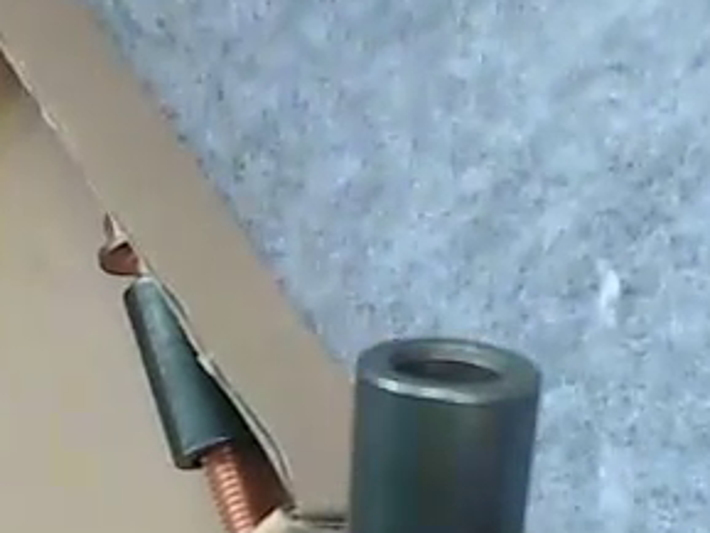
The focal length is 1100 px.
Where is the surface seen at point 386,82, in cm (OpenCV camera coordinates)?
(0.6, -3.4, 20.9)

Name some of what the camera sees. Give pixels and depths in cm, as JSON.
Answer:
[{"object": "dark cylindrical metal sleeve", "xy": [440, 477], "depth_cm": 10.4}]

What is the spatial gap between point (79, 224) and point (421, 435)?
0.14 m

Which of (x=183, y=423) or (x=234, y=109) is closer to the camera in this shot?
(x=183, y=423)

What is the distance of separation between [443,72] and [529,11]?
0.02 m

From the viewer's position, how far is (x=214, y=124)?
0.732ft

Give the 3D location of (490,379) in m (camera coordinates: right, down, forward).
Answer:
(0.013, 0.011, 0.108)

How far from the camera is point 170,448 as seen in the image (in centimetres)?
19.8

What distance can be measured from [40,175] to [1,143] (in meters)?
0.01

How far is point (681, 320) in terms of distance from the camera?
0.585ft

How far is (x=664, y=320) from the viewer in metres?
0.18

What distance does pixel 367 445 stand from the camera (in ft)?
0.36

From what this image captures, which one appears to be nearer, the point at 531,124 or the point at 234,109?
the point at 531,124

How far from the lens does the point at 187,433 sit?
0.20 metres

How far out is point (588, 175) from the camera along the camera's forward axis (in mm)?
189

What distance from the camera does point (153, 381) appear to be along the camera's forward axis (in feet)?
0.66

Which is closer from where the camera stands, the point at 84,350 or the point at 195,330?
the point at 195,330

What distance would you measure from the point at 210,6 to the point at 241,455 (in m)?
0.09
